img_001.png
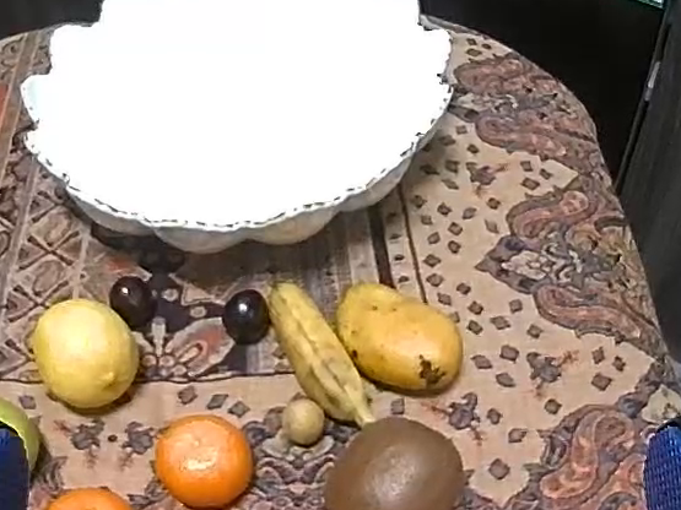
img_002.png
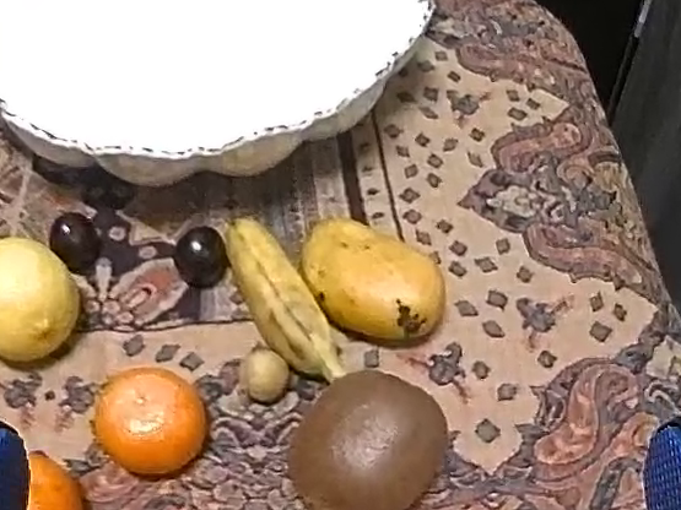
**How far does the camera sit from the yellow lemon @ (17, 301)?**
31.3 centimetres.

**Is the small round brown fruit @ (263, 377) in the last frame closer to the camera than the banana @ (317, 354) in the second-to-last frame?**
Yep.

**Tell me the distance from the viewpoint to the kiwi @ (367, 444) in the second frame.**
27.2 centimetres.

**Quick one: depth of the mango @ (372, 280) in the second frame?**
33.5 centimetres.

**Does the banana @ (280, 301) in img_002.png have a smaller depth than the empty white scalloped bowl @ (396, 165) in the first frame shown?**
Yep.

